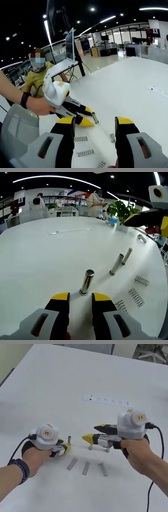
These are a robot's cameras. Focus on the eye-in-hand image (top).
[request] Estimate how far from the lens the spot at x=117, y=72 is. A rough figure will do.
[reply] Estimated at 53 centimetres.
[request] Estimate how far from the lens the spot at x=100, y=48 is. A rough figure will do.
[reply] Estimated at 443 centimetres.
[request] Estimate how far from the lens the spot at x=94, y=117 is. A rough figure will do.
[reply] Estimated at 22 centimetres.
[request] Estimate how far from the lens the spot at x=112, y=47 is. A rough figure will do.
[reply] Estimated at 446 centimetres.
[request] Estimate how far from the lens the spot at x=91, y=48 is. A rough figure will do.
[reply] Estimated at 480 centimetres.
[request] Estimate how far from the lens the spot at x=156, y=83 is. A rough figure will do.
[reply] Estimated at 27 centimetres.
